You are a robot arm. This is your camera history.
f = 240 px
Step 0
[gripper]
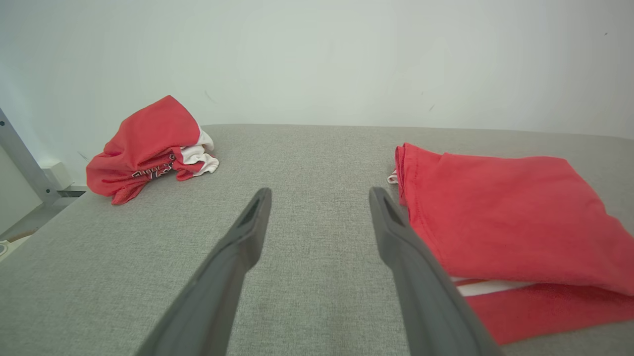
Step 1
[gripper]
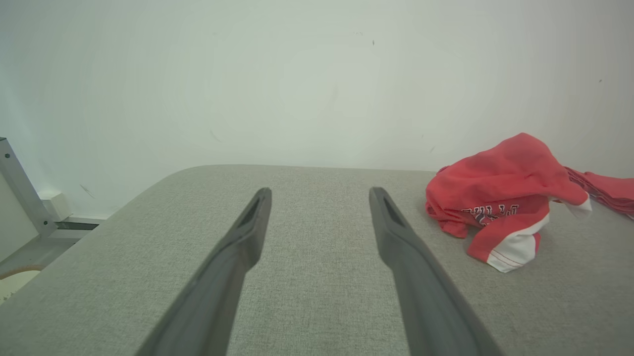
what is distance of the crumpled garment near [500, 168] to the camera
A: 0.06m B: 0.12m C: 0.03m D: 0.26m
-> D
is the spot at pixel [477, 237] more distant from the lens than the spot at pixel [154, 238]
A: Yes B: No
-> B
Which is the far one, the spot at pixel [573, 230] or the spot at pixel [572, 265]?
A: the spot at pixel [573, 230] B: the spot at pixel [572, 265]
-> A
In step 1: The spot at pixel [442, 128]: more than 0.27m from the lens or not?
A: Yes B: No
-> A
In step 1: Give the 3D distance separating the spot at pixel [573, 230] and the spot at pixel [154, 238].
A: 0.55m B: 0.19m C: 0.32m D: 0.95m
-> A
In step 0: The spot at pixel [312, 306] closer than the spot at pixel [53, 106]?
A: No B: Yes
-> B
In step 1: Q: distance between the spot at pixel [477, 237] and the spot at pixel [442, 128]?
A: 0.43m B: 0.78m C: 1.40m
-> A
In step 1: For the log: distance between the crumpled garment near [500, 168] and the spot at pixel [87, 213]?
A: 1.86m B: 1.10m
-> B
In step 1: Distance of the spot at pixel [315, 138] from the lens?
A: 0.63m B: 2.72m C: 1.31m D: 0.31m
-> A
